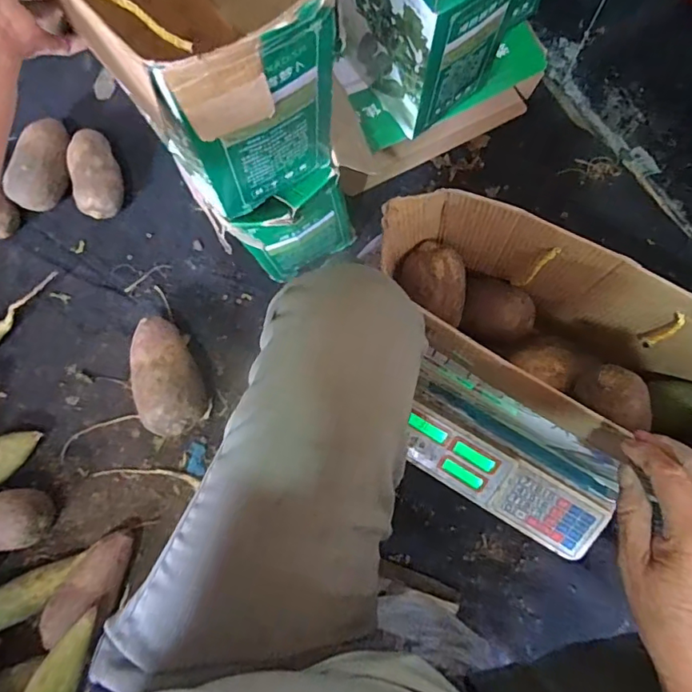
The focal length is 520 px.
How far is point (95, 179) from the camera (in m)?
0.80
